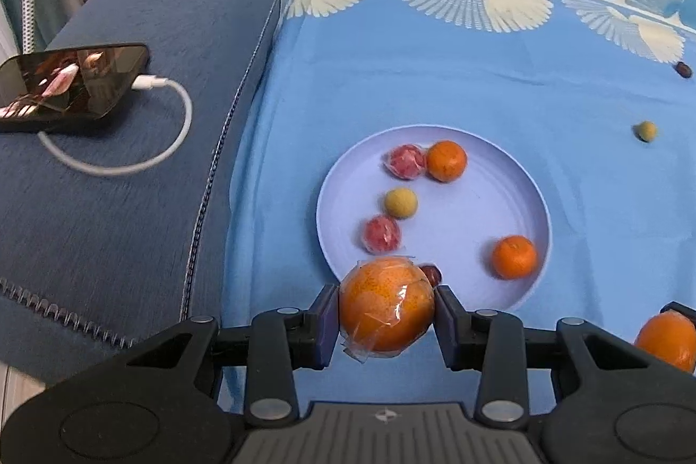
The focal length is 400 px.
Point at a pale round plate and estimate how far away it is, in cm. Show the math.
Location: (455, 228)
Edges: (322, 187), (550, 240)
Size in pixels = √((550 − 322)² + (240 − 187)²) = 234 px
Actual size ≈ 20.1 cm
Distance from the camera = focal length × actual size / size in pixels = 400 × 20.1 / 234 = 34.4 cm
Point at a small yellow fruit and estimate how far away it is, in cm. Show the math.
Location: (399, 202)
Edges: (384, 202), (417, 202)
Size in pixels = 417 − 384 = 33 px
Actual size ≈ 2.8 cm
Distance from the camera = focal length × actual size / size in pixels = 400 × 2.8 / 33 = 33.9 cm
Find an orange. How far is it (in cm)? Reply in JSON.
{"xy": [667, 336], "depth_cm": 13.6}
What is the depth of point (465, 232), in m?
0.339
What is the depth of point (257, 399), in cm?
6.2
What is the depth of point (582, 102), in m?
0.452
